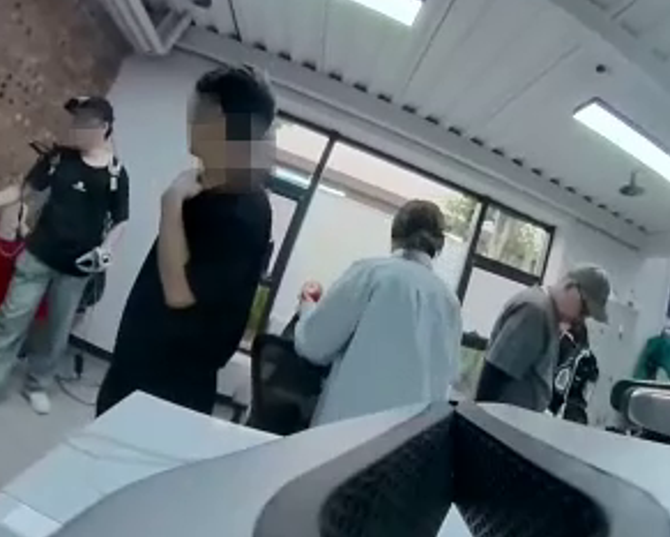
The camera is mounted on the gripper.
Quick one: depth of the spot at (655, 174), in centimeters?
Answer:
206.4 cm.
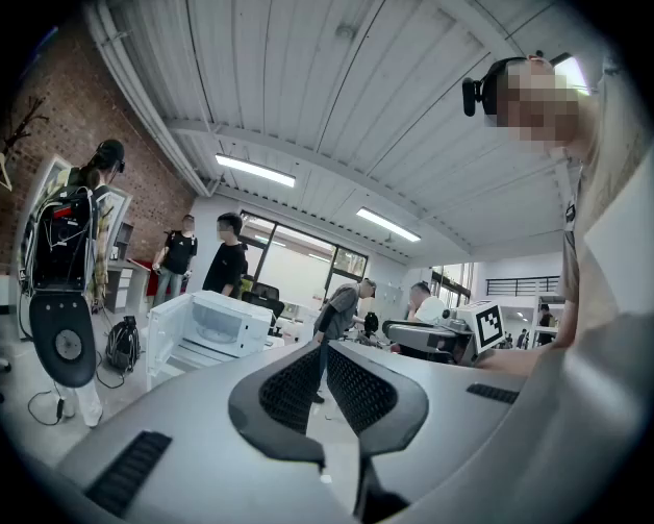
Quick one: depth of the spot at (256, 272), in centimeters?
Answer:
362.1 cm.
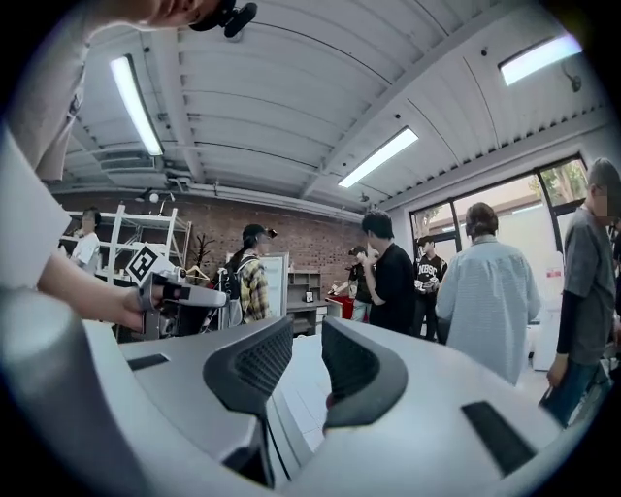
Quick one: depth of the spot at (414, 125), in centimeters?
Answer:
122.8 cm.
